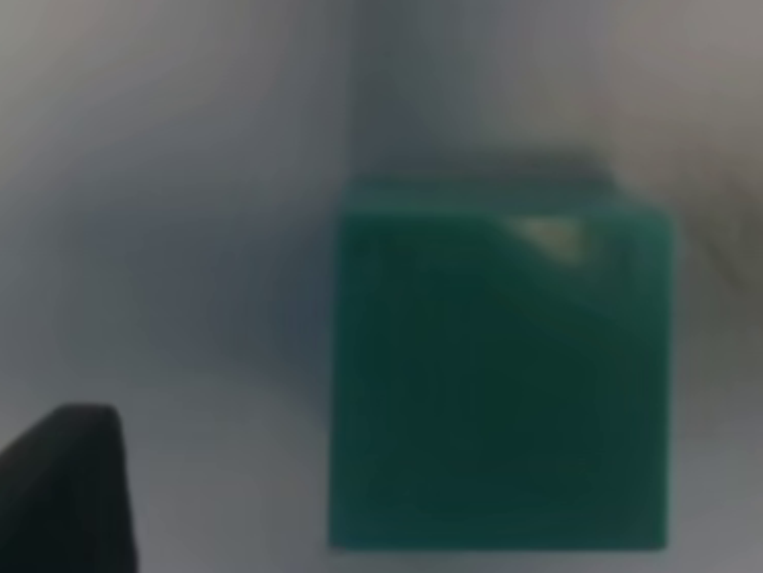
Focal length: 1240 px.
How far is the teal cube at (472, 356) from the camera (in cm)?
14.3
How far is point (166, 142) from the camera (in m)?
0.183
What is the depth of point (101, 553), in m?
0.112
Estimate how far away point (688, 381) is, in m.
0.191
